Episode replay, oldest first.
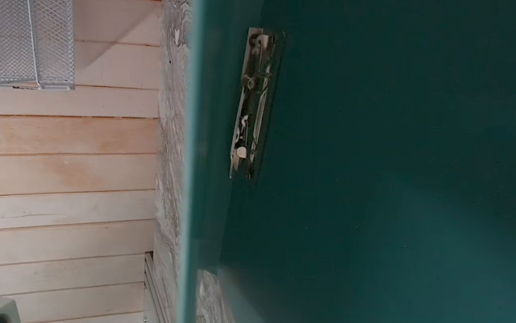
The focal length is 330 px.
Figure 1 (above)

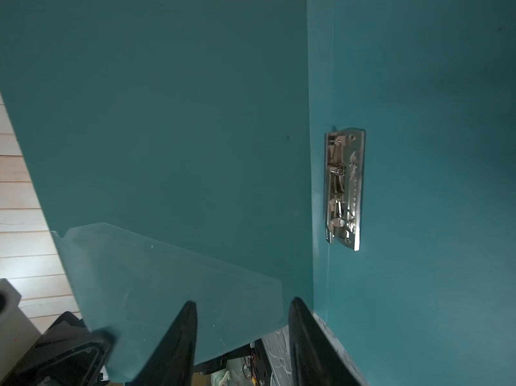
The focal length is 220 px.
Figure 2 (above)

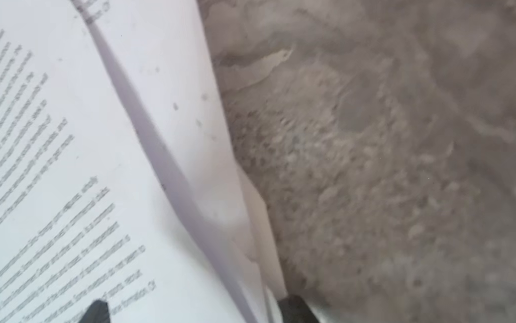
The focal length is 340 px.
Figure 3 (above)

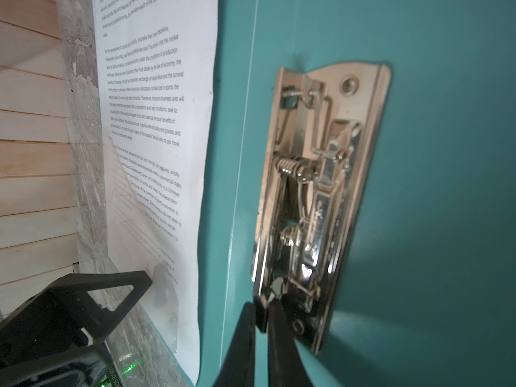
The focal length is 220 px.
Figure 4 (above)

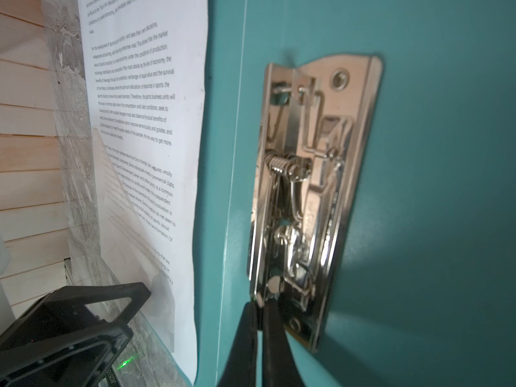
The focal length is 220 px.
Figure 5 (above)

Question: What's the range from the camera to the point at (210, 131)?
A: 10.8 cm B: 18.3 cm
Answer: A

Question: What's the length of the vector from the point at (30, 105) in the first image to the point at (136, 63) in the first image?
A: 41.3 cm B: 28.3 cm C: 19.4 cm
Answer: C

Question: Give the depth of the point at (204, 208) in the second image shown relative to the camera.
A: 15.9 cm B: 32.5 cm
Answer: A

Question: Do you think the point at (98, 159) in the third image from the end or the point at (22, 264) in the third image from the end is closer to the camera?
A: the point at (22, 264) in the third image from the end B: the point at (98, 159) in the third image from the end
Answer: B

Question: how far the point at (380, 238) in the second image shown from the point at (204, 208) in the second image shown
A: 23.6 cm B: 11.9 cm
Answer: B

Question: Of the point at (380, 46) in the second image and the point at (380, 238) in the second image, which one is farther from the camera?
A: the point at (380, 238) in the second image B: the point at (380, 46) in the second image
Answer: A

